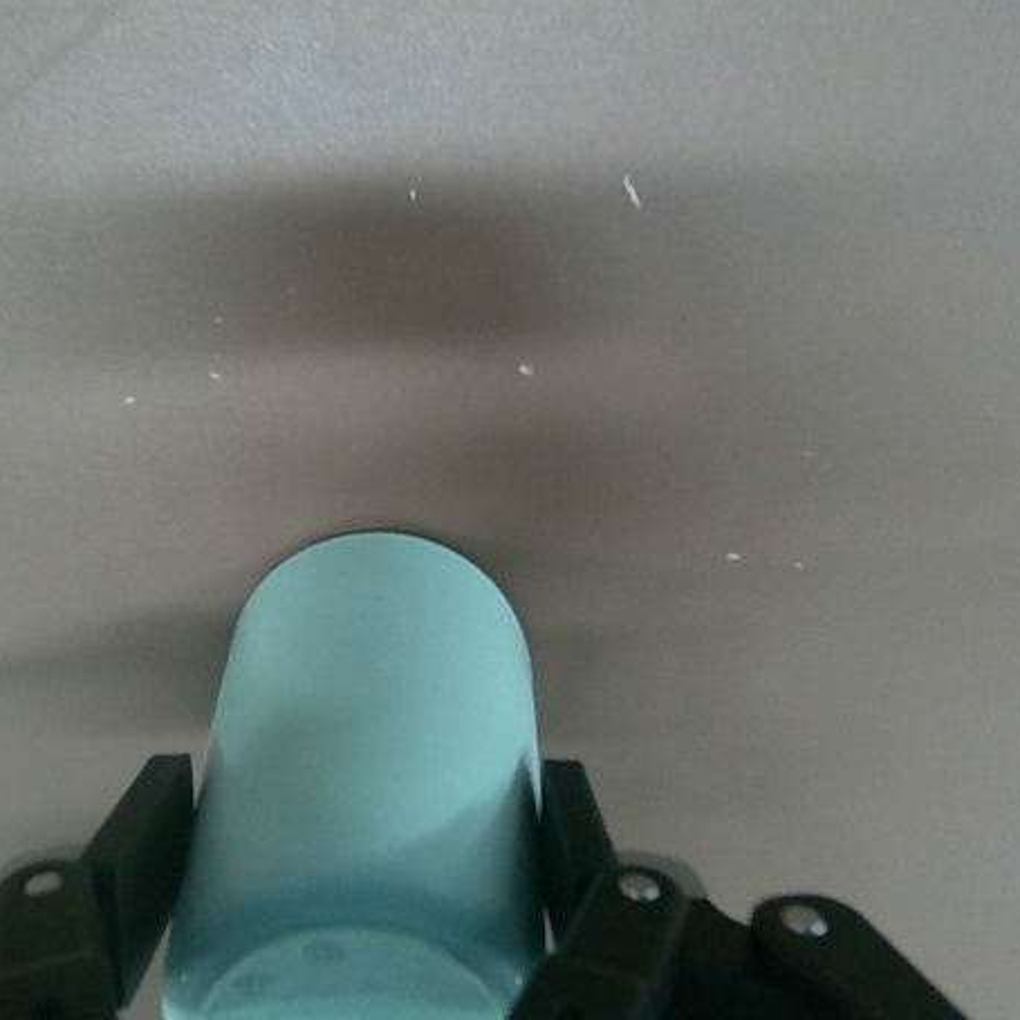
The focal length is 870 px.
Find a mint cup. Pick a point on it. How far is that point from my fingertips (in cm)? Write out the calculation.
Where the fingertips would meet: at (372, 801), depth ≈ 16.4 cm
Mint cup: at (362, 873), depth ≈ 11.7 cm
Ahead = object depth - fingertip depth = 11.7 - 16.4 = -4.7 cm
Right of the fingertips ≈ 0.2 cm
Down from the fingertips ≈ -0.7 cm
Straight-line distance = √(ahead² + right² + down²) = √((-4.7)² + 0.2² + (-0.7)²) = 4.8 cm
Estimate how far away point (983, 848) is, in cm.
21.9
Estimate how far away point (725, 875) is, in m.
0.221
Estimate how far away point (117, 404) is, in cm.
17.3
